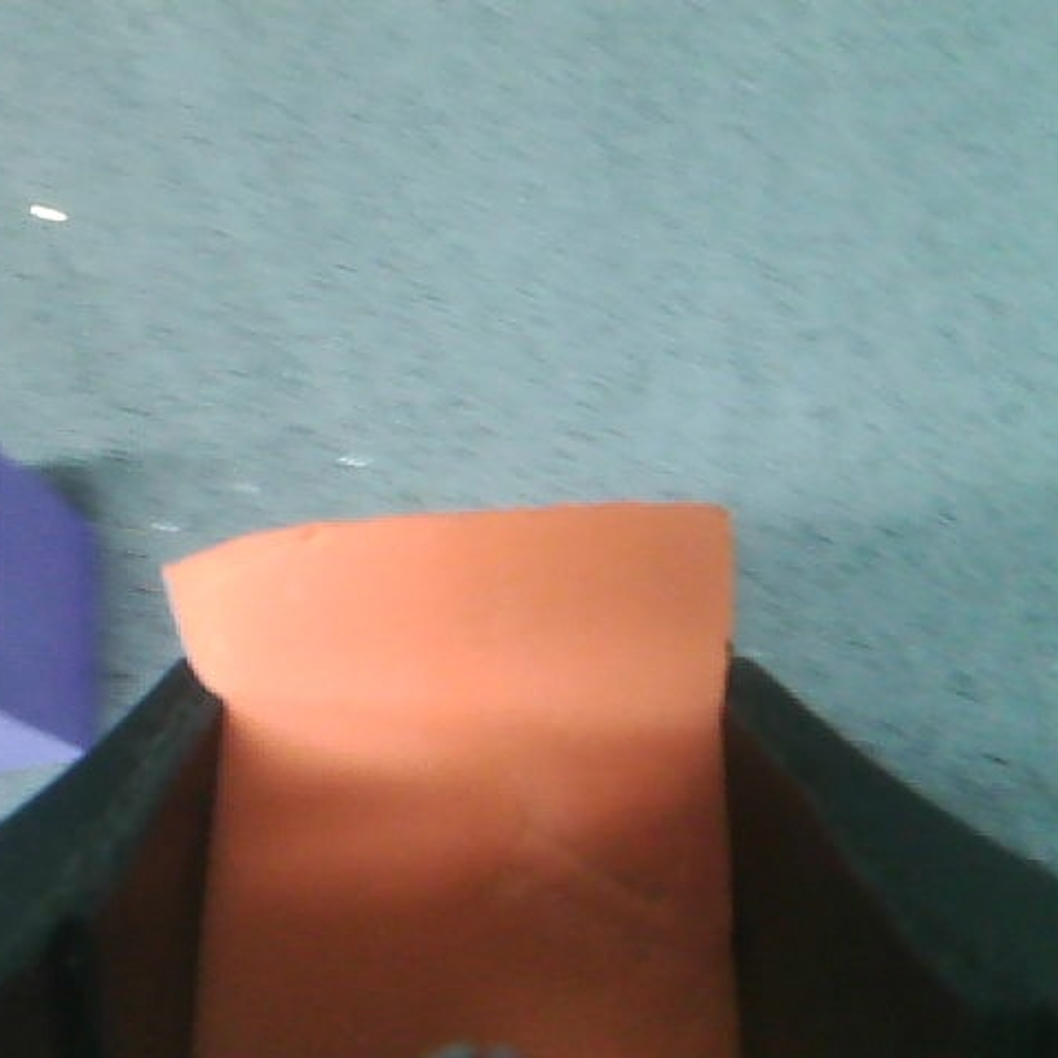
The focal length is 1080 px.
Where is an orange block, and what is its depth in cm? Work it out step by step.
Position in the image: (470, 847)
Opposite edges: (221, 784), (721, 779)
Apparent span = sqrt((721 - 221)**2 + (784 - 779)**2) = 500 px
Real span ~ 4.8 cm
Depth = focal length * real span / apparent span = 1080 * 4.8 / 500 = 10.4 cm
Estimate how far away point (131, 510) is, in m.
0.287
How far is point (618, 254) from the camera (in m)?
0.310
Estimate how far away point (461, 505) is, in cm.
28.2
